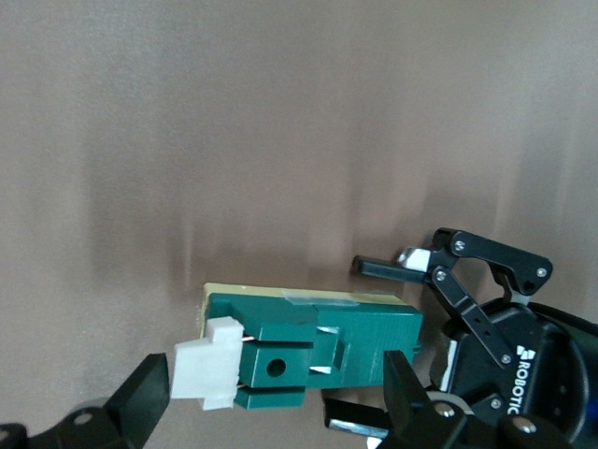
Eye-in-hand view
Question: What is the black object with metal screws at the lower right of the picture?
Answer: It is a robot gripper with jointed fingers.

Question: Is the distance from the camera to the surface at (436,32) smaller than the distance from the camera to the spot at (210,374)? (yes/no)
Answer: No

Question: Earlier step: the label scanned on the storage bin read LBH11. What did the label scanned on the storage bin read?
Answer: LBH11

Question: How far does the surface at (394,79) lie from the point of view of this shot, in mm? Tell me briefly.
Answer: 206 mm.

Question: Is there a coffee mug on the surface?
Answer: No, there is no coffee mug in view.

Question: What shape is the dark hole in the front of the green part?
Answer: Round

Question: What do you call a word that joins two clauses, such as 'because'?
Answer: A conjunction

Question: Depth of the surface at (402,201) minus depth of the surface at (240,109), in mm? Tell me briefly.
Answer: Close to 42 mm.

